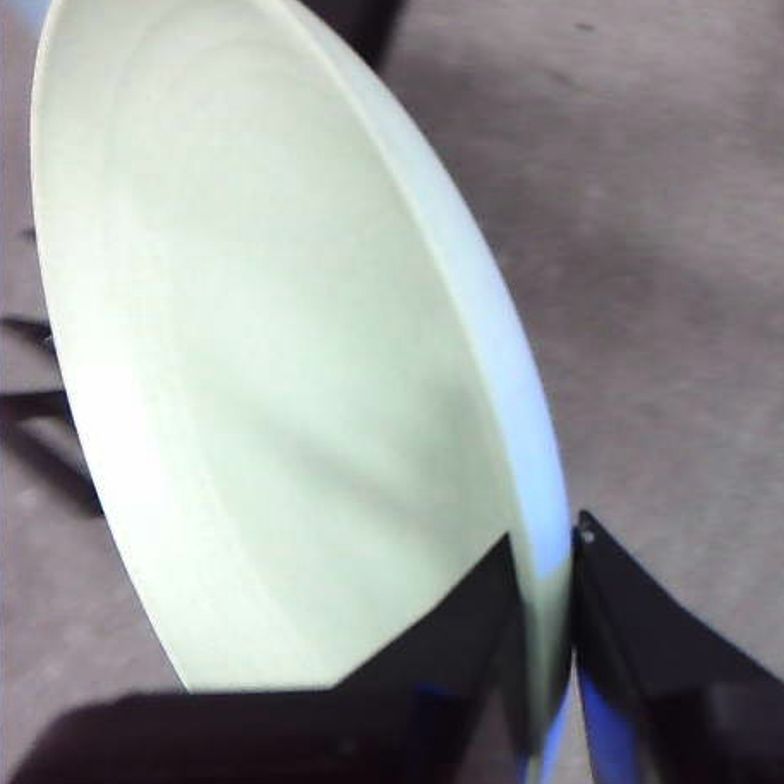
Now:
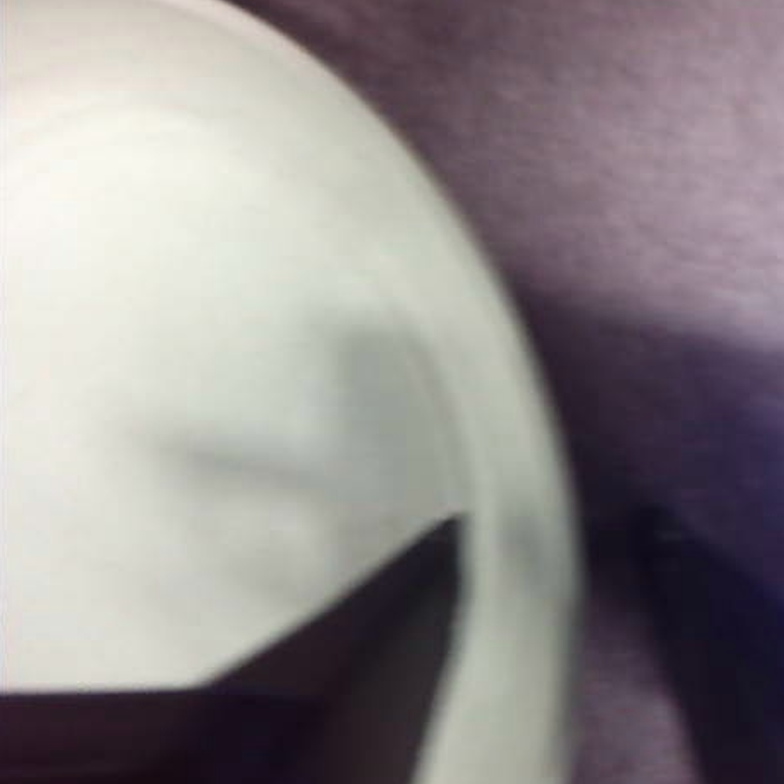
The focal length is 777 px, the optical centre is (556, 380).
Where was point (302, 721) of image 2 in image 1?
on the gripper
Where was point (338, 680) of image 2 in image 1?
on the gripper
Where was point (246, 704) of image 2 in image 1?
on the gripper
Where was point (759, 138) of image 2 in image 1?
out of view
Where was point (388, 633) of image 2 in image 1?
on the gripper
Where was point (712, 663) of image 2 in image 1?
on the gripper
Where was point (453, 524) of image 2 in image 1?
on the gripper
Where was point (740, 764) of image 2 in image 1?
on the gripper
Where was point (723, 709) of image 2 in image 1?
on the gripper
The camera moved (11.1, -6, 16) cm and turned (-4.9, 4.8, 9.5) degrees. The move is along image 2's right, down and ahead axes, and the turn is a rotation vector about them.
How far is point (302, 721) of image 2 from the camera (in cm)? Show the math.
Match in image 1: it moves with the camera, so can't triangulate
Depth ≈ 6.5 cm
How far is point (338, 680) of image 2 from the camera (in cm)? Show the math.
Match in image 1: it moves with the camera, so can't triangulate
Depth ≈ 8.0 cm
